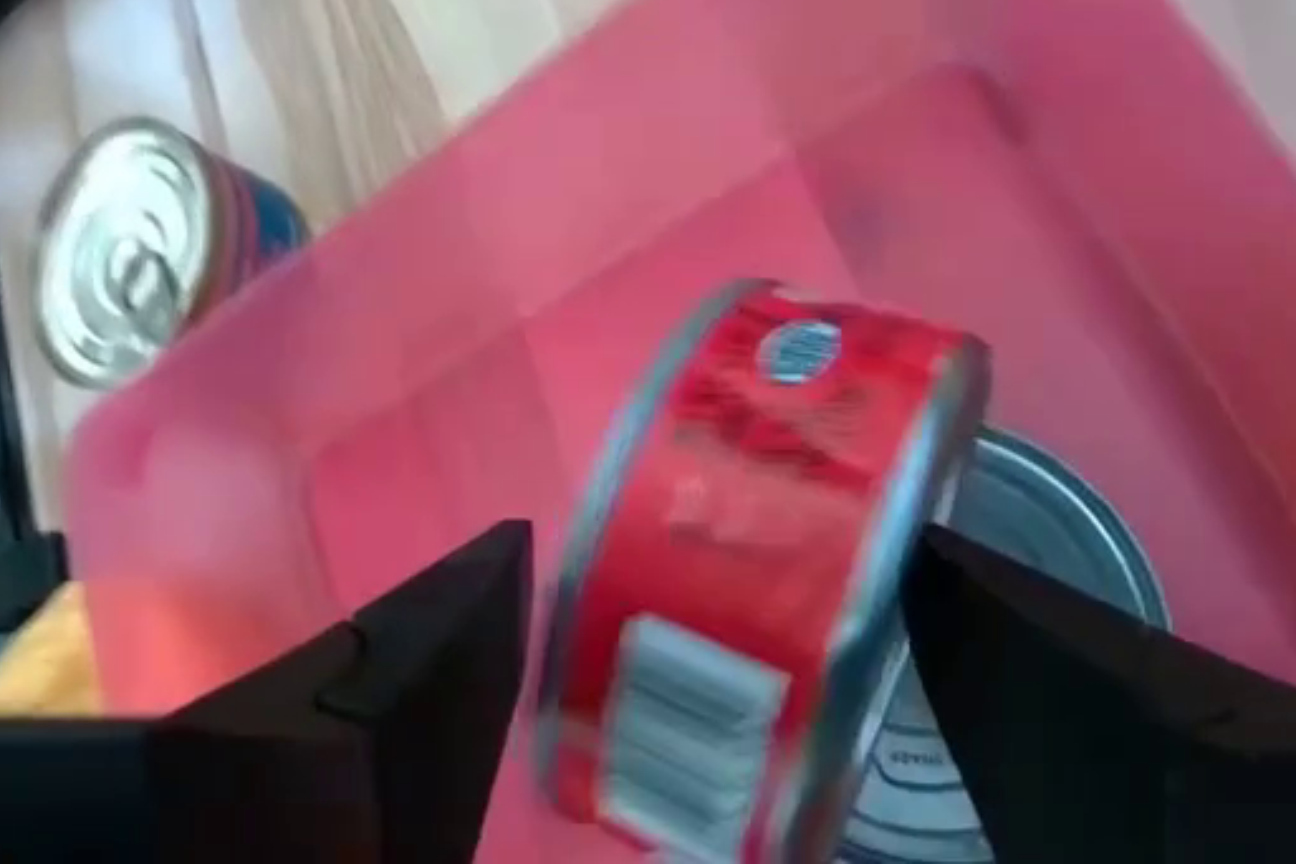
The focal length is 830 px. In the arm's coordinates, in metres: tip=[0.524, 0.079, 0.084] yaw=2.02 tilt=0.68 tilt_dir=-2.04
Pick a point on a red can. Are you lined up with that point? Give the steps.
Red can: at (766, 562)
Going straight down, the gripper lands at: (718, 551)
Offset right in the picture ~ 0.014 m
Offset up in the picture ~ -0.001 m
Picture right, in the arm's axes = (cos(yaw), sin(yaw)) = (cos(2.02), sin(2.02)) = (-0.434, 0.901)
Picture up, in the arm's axes = (-sin(yaw), cos(yaw)) = (-0.901, -0.434)
Move = offset right * picture right + offset up * picture up = 0.014 * (-0.434, 0.901) + (-0.001) * (-0.901, -0.434) = (-0.005, 0.013) m
New position = tip + move = (0.524, 0.079) + (-0.005, 0.013) = (0.519, 0.092) m
Length of the move = sqrt((-0.005)**2 + 0.013**2) = 0.014 m
Lined up (within 0.02 m)? 0.014 < 0.02, so yes
